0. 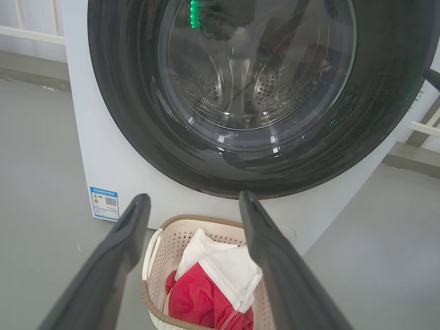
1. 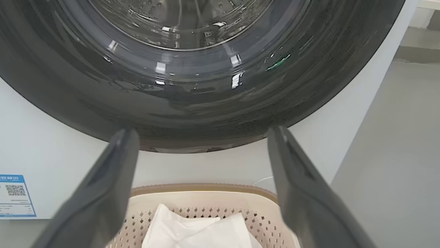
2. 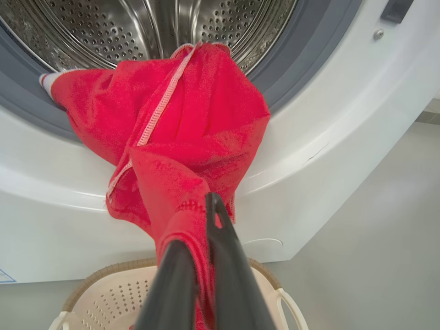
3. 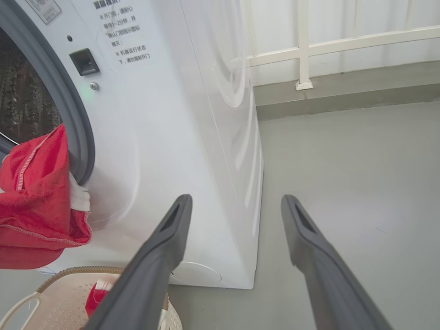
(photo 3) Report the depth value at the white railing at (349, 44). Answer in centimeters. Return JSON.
{"result_cm": 95.5}
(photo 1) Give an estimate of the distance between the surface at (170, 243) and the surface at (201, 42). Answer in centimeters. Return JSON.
{"result_cm": 29.2}
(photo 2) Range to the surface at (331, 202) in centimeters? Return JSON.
{"result_cm": 31.6}
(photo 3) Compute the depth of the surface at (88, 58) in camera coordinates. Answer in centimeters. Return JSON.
{"result_cm": 22.3}
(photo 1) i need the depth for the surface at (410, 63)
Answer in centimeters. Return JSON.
{"result_cm": 142.8}
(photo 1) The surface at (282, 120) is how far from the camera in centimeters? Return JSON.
{"result_cm": 45.8}
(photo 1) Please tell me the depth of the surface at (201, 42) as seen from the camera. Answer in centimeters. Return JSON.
{"result_cm": 42.8}
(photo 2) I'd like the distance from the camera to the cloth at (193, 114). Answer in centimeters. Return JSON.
{"result_cm": 21.6}
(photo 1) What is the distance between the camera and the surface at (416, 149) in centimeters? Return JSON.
{"result_cm": 96.9}
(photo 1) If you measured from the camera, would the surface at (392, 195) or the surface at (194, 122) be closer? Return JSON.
{"result": "surface at (194, 122)"}
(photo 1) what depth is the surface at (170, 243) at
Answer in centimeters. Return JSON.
{"result_cm": 48.5}
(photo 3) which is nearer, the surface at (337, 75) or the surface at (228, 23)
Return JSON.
{"result": "surface at (228, 23)"}
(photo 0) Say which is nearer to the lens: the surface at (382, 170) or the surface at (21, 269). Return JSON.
{"result": "surface at (21, 269)"}
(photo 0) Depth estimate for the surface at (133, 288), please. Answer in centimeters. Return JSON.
{"result_cm": 43.3}
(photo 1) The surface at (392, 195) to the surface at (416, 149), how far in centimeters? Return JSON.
{"result_cm": 25.5}
